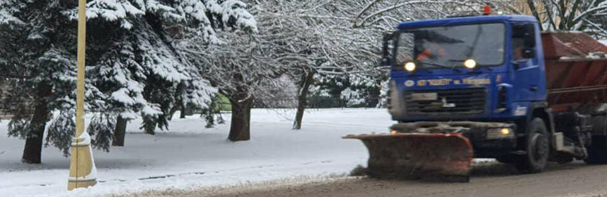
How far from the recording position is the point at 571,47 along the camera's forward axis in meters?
17.8

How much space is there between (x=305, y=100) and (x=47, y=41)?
1311 cm

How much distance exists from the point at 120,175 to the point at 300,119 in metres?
15.0

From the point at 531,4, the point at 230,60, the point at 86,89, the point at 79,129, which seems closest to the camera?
the point at 79,129

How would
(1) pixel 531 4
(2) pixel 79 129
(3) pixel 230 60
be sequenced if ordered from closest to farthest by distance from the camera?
1. (2) pixel 79 129
2. (3) pixel 230 60
3. (1) pixel 531 4

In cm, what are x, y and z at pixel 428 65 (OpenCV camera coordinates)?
(207, -55, 1581)

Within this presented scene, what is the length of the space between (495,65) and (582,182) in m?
2.27

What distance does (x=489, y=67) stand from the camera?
1548 centimetres

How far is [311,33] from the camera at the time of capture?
21.6 meters

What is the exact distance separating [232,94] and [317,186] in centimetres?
778

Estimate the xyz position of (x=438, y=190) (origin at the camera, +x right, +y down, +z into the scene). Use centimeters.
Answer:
(194, 132, 1379)

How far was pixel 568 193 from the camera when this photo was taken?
43.4 feet

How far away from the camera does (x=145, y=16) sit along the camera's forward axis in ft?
59.4

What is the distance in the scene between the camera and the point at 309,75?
85.5ft

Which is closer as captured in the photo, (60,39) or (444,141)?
(444,141)

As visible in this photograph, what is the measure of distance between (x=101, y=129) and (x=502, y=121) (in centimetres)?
723

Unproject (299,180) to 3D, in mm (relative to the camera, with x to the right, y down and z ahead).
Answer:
(-75, 1361, 15863)

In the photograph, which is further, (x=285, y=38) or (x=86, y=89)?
(x=285, y=38)

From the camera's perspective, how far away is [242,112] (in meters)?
25.6

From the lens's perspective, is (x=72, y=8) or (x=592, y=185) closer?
(x=592, y=185)

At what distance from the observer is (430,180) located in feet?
50.5

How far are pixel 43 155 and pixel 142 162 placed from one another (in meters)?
2.75

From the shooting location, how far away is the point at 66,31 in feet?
58.1
